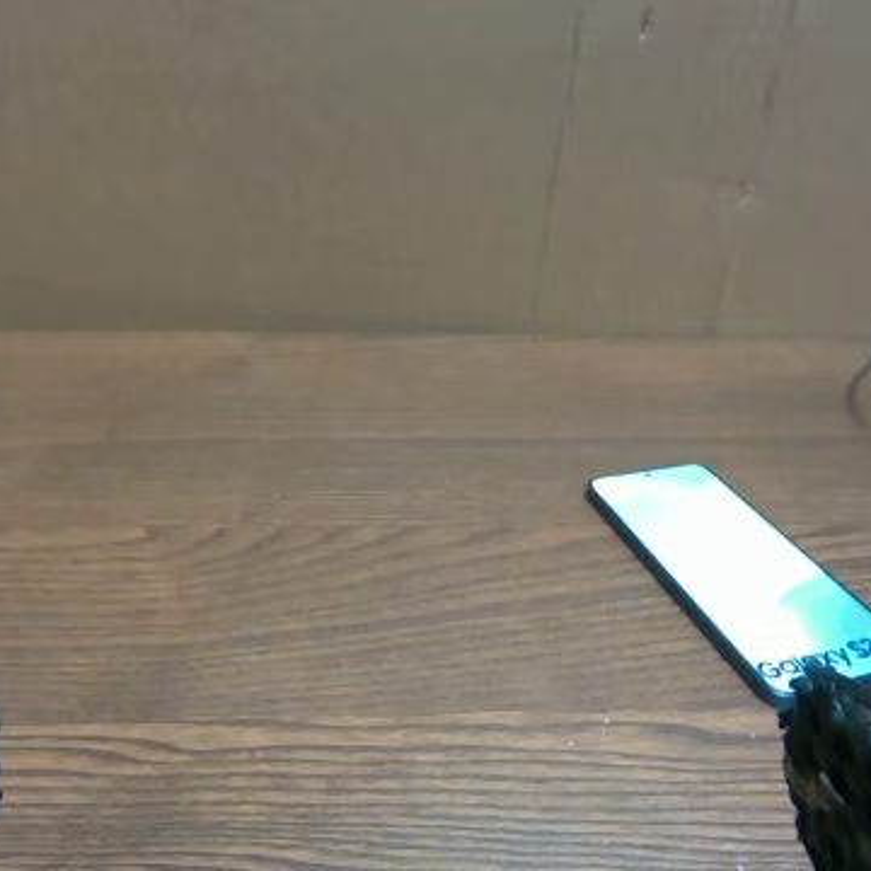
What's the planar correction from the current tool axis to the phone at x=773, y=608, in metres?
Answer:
0.179 metres right and 0.148 metres down.
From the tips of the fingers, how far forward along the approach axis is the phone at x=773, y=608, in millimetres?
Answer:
207 millimetres.
